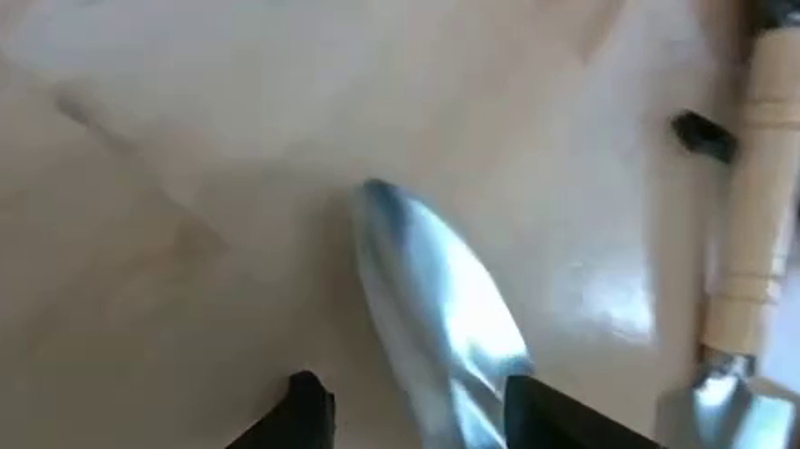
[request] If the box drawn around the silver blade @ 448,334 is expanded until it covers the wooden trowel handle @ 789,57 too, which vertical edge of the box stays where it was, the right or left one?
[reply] left
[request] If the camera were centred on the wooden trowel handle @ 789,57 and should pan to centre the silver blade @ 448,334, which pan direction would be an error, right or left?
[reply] right
